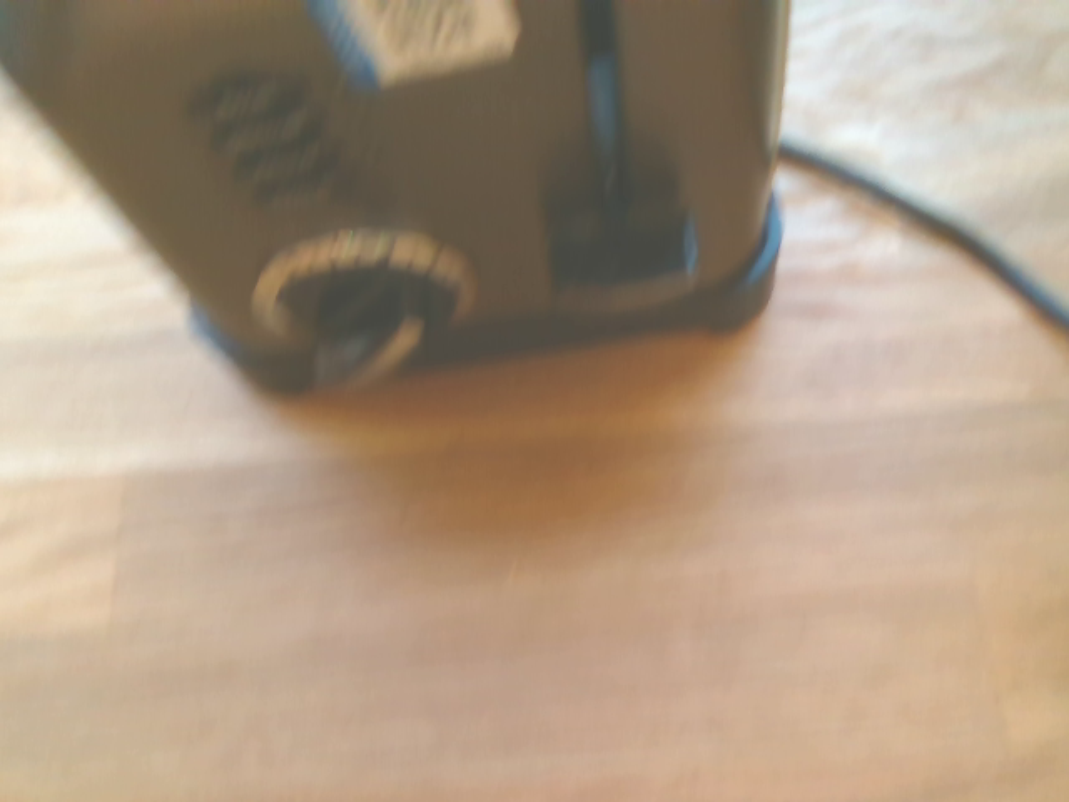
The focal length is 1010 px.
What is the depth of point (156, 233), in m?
0.225
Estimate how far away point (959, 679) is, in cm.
26.4
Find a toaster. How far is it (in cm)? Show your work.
Pixel: (376, 187)
Edges: (109, 195), (772, 195)
Size in the image = 772 - 109 = 663 px
True size ≈ 15.5 cm
Depth = focal length * true size / size in the image = 1010 * 15.5 / 663 = 23.6 cm
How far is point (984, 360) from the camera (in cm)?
29.3
